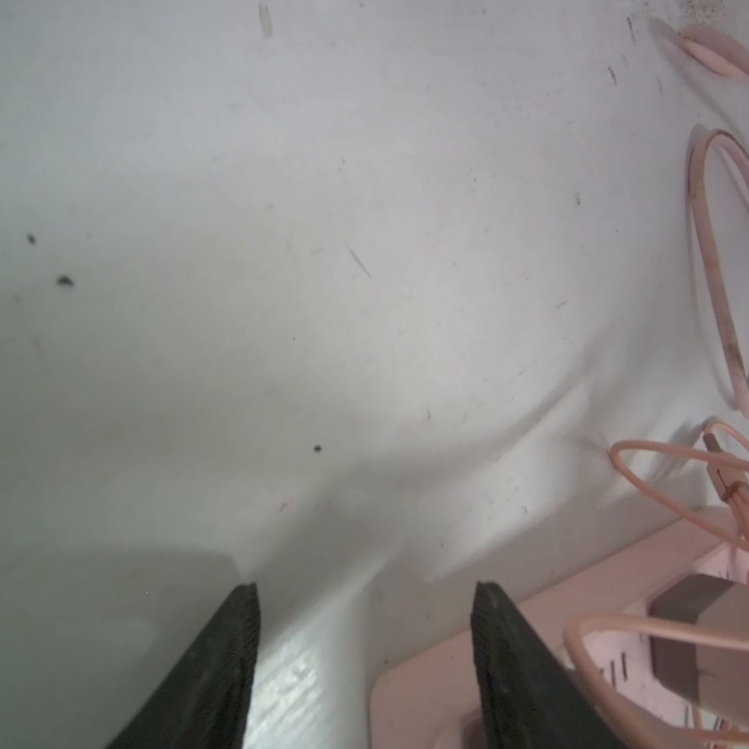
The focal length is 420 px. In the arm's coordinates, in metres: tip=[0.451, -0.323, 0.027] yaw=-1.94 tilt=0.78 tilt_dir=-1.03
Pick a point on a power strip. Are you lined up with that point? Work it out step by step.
Power strip: pixel (427, 693)
Spot straight below the gripper: (333, 581)
Error right in the picture ≈ 0.019 m
Error up in the picture ≈ -0.025 m
Picture right, in the arm's axes = (cos(yaw), sin(yaw)) = (cos(-1.94), sin(-1.94)) = (-0.361, -0.933)
Picture up, in the arm's axes = (-sin(yaw), cos(yaw)) = (0.933, -0.361)
Move = error right × picture right + error up × picture up = 0.019 × (-0.361, -0.933) + (-0.025) × (0.933, -0.361) = (-0.030, -0.009) m
Target = tip + move = (0.451, -0.323) + (-0.030, -0.009) = (0.421, -0.332) m
Length of the move = √((-0.030)² + (-0.009)²) = 0.031 m
Lined up (within 0.02 m)? 0.031 ≥ 0.02, so no
